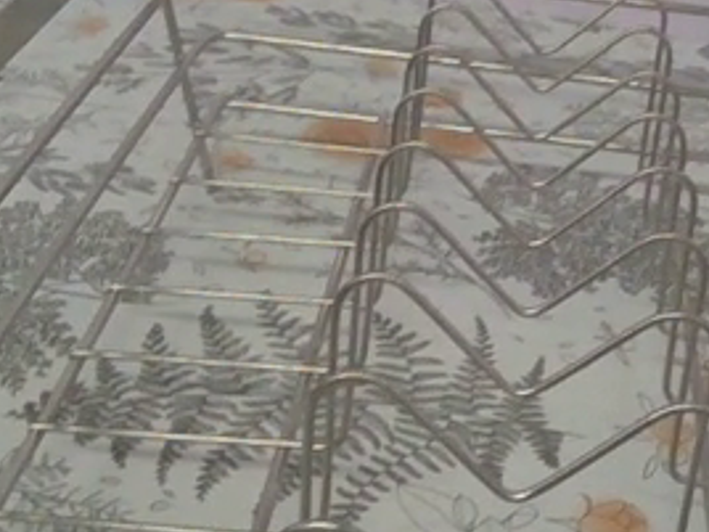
I'd like the distance from the camera to pixel (342,493). I need it in mm.
Estimated at 317 millimetres.
Kindly provide the distance between pixel (342,493) and pixel (477,342). I need it in mm.
Close to 77 millimetres.
distance from camera to pixel (533,324)? I need it in mm.
I'd estimate 379 millimetres.
Please determine how far apart pixel (289,255) and pixel (284,361) are. I need it in mm.
Straight line: 57 millimetres.
